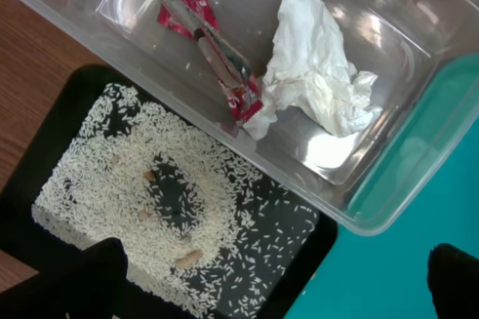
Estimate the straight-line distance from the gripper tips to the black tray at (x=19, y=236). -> About 32.2 cm
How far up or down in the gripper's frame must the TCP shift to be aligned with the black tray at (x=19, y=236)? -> Down: 13.7 cm
